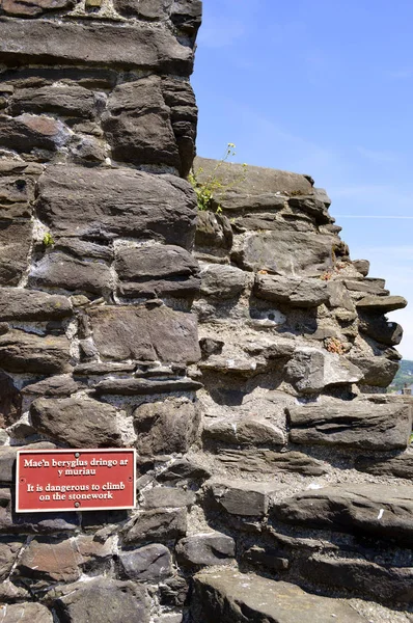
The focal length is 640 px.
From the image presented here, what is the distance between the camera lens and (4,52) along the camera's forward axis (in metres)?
2.52

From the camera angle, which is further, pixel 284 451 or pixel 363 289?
pixel 363 289

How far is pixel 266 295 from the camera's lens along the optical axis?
3092mm

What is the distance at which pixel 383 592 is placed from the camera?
2.15m

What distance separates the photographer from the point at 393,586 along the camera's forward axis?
84.0 inches

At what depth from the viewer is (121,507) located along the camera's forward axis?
90.5 inches

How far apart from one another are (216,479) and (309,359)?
715mm

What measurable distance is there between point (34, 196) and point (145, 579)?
1.49m

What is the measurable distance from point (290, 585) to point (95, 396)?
979 millimetres

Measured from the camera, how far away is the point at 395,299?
11.4 ft

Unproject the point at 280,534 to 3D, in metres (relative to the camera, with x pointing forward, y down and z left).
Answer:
(2.41, 0.83, -0.28)

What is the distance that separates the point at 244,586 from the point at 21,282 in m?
1.37

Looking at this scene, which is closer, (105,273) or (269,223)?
(105,273)

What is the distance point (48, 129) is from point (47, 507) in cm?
142

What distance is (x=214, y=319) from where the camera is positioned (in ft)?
10.00

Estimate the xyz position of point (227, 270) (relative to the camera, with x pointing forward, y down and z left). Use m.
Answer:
(3.11, -0.20, -0.10)

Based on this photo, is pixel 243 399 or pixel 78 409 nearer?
pixel 78 409

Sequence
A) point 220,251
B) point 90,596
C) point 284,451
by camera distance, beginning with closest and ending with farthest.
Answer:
point 90,596 → point 284,451 → point 220,251

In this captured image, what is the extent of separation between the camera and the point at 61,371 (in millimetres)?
2344

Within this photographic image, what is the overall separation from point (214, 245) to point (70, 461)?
56.0 inches

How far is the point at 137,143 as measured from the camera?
8.47 ft

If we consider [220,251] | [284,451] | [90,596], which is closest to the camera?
[90,596]

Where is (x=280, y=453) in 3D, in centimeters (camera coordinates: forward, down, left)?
(267, 59, -31)
